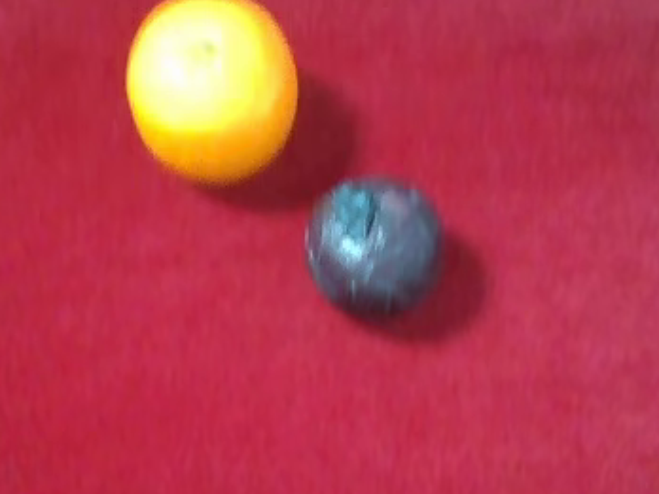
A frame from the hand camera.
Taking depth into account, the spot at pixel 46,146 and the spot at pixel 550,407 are 25.6 cm apart.
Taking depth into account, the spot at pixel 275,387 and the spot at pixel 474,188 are 13.1 cm apart.
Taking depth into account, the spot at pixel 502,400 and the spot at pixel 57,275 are 20.2 cm apart.
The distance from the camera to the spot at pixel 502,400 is 49.3 cm.
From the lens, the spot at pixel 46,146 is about 53.3 cm away.
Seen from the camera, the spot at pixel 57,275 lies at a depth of 50.9 cm.
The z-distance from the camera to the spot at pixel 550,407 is 49.3 cm.
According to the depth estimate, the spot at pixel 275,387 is 49.2 cm from the camera.
